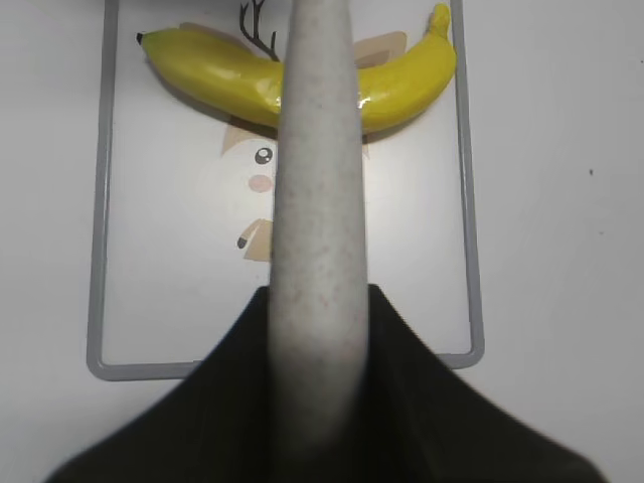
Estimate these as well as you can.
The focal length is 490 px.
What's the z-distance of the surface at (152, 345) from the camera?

274 millimeters or so.

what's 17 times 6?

102

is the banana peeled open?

No, it looks whole.

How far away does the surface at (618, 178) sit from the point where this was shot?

Maybe 311 millimeters.

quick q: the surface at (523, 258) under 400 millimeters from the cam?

yep

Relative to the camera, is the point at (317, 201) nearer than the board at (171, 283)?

yep

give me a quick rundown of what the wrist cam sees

A yellow banana lies across a white board or tray with a grey rim and a cartoon animal printed on it, all on a pale surface. A blurry grey bar runs down the middle of the view, covering part of the banana. There's a dark shape behind the bar at the bottom.

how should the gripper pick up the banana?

Grip it gently around the middle so it doesn't get squashed if it's real.

